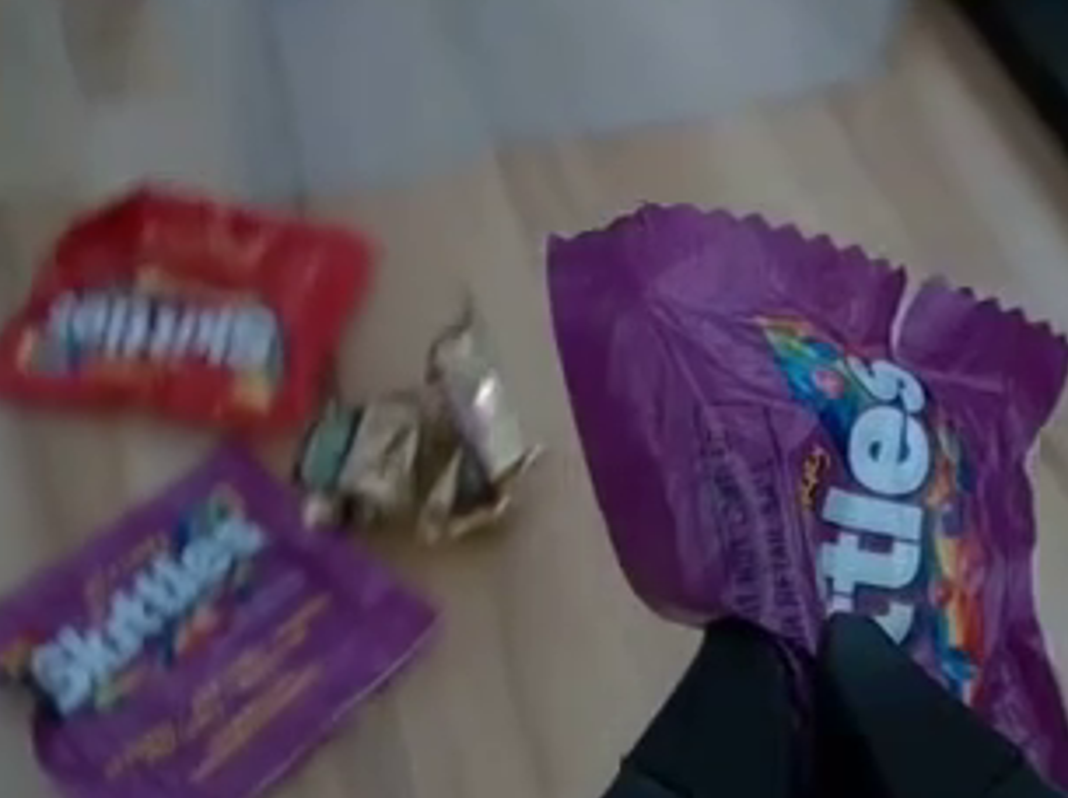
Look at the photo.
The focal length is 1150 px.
Input: Planning a pinch grasp on the red packet at (194,299): how wide is it, in metres?
Output: 0.08
